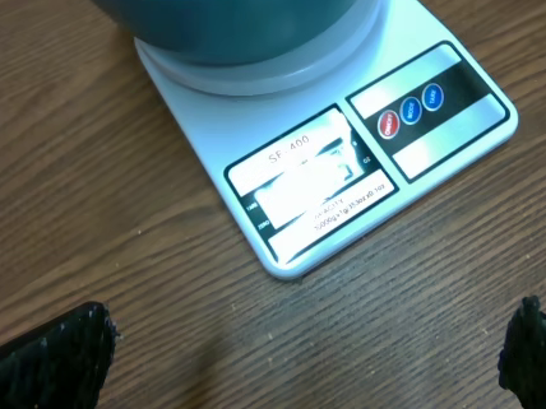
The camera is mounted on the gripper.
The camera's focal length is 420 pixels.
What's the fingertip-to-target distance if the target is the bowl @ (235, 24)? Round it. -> 12 cm
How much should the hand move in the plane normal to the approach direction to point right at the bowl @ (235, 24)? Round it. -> 3 cm left; 6 cm up
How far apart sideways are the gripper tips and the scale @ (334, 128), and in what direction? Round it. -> 1 cm right
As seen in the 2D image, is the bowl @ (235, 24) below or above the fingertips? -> above
